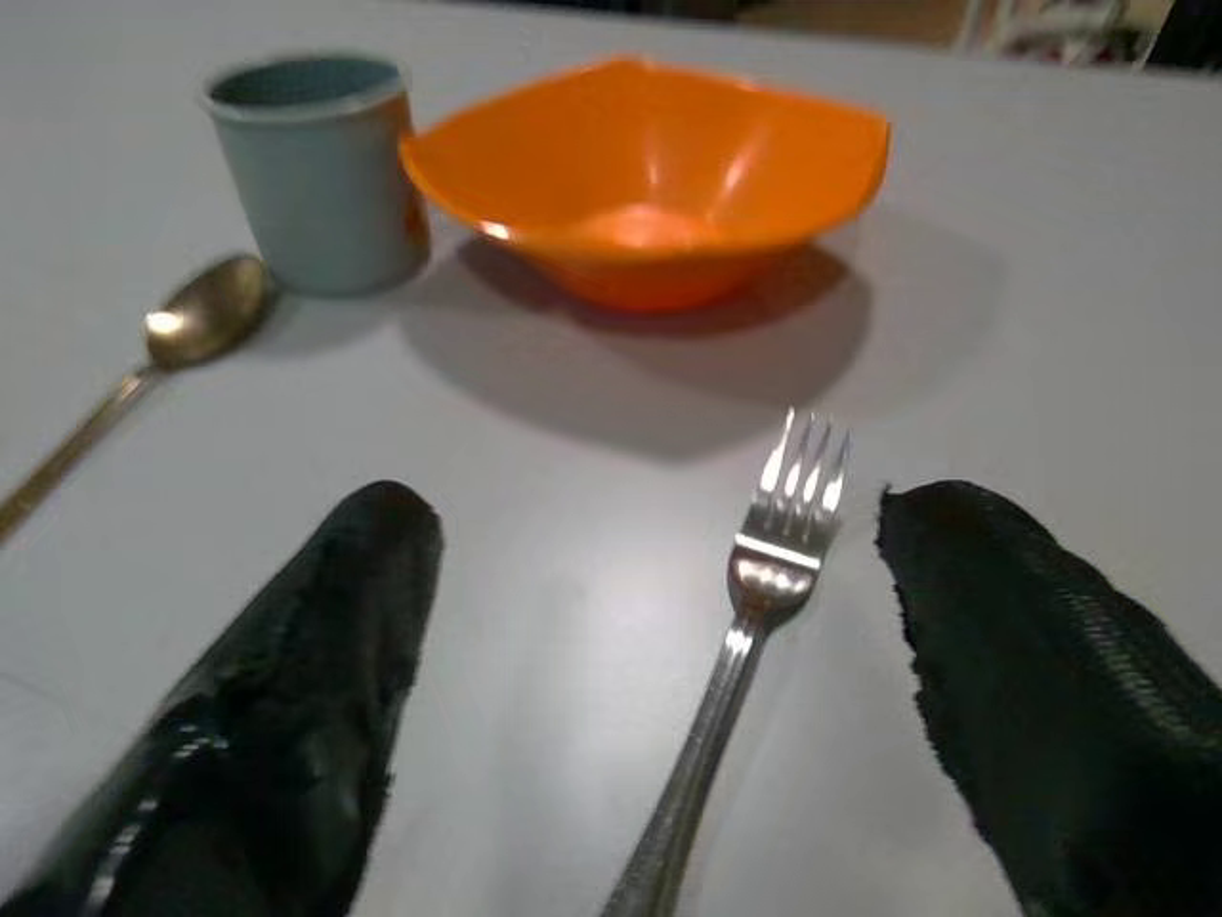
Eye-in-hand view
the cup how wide 6.3 cm
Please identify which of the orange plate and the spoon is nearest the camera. The spoon is nearer the lens.
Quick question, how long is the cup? Roughly 10.5 cm.
